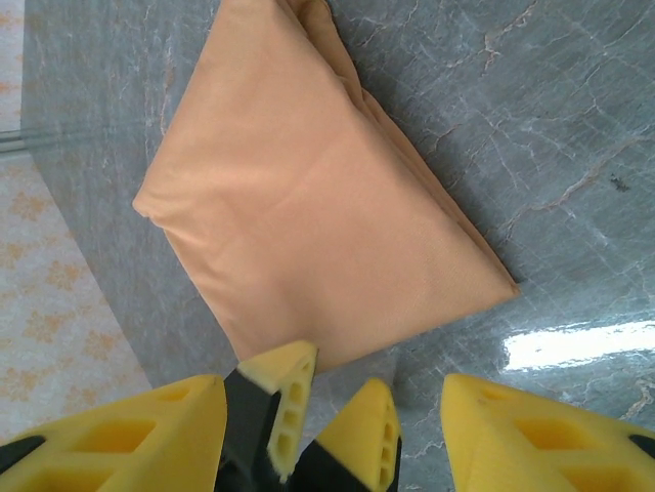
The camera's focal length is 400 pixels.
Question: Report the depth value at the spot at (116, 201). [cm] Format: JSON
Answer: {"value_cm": 50.6}

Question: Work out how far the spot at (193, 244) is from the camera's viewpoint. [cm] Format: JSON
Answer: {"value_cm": 31.4}

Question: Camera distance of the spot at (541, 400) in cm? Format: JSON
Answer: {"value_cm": 7.6}

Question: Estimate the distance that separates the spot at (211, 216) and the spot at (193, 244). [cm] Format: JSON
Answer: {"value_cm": 3.8}

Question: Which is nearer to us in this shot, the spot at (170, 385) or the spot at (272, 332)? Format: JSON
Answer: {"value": "spot at (170, 385)"}

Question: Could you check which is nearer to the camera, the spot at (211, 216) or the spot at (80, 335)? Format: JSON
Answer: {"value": "spot at (211, 216)"}

